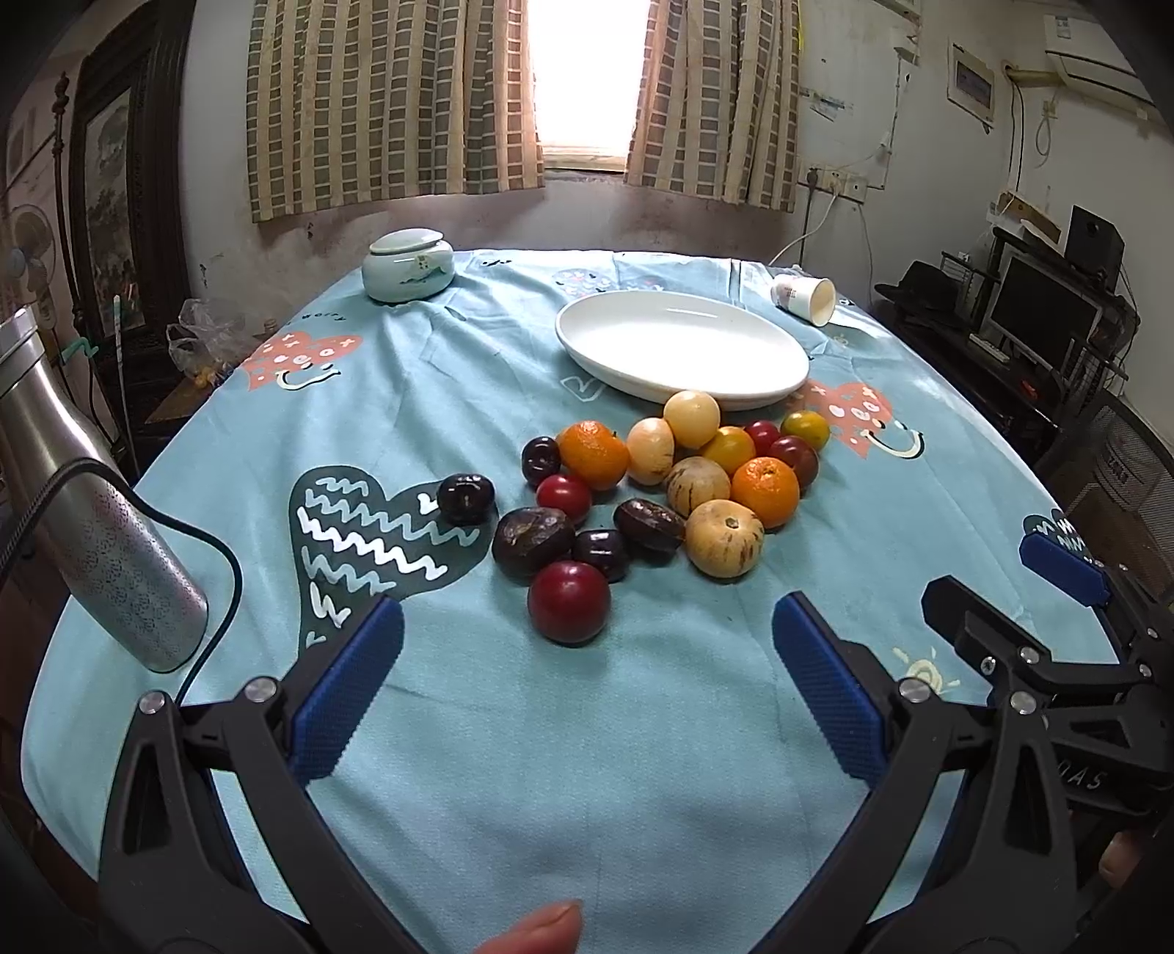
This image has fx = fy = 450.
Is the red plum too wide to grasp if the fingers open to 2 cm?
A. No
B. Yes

B

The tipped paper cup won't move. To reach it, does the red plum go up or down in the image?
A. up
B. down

A

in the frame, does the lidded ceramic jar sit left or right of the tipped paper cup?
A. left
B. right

A

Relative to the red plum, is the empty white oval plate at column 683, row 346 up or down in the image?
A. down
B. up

B

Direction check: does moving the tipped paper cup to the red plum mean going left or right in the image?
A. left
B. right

A

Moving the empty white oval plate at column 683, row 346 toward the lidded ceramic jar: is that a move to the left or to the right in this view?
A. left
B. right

A

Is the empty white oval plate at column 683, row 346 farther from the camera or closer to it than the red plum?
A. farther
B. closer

A

